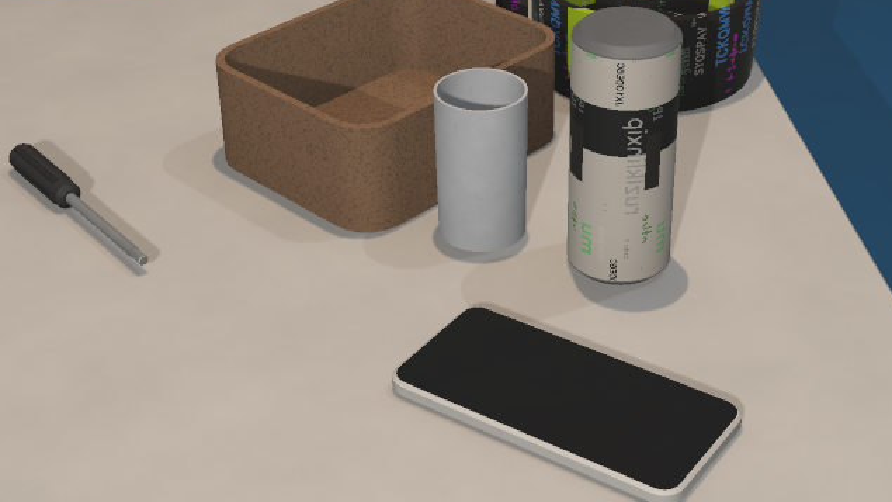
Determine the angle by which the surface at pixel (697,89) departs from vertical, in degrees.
About 4°.
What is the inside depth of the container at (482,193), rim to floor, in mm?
About 80mm.
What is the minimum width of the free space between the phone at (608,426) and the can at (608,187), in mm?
About 54mm.
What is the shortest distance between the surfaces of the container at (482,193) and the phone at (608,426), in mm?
About 59mm.
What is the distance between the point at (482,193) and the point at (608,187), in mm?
About 74mm.
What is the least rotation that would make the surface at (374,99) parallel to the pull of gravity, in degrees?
About 90°.
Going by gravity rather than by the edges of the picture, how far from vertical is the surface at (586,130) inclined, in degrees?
About 0°.
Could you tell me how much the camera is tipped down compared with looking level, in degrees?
About 33°.
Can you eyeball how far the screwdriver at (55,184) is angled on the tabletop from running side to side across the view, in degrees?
About 52°.
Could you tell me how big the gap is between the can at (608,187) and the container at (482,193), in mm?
About 27mm.
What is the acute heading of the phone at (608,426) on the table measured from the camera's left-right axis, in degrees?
About 35°.
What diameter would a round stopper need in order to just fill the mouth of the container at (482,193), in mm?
About 45mm.
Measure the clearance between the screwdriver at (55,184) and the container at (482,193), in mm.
About 153mm.
